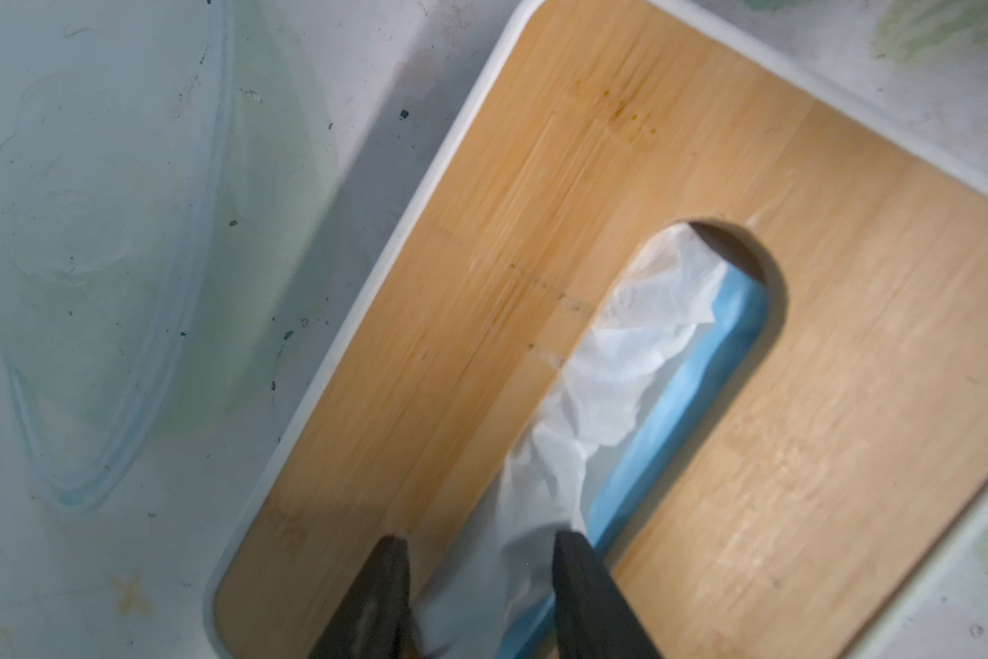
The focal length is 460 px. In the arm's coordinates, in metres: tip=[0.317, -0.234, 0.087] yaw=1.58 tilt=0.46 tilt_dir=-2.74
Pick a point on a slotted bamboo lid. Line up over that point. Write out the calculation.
Slotted bamboo lid: pixel (865, 410)
Where the gripper would land: (483, 535)
Offset right in the picture ≈ 0.073 m
Offset up in the picture ≈ 0.027 m
Picture right, in the arm's axes = (cos(yaw), sin(yaw)) = (cos(1.58), sin(1.58)) = (-0.009, 1.000)
Picture up, in the arm's axes = (-sin(yaw), cos(yaw)) = (-1.000, -0.009)
Move = offset right × picture right + offset up × picture up = 0.073 × (-0.009, 1.000) + 0.027 × (-1.000, -0.009) = (-0.028, 0.073) m
Goal = tip + move = (0.317, -0.234) + (-0.028, 0.073) = (0.289, -0.161) m
Length of the move = √((-0.028)² + 0.073²) = 0.078 m
Lined up already (within 0.02 m)? 0.078 ≥ 0.02, so no
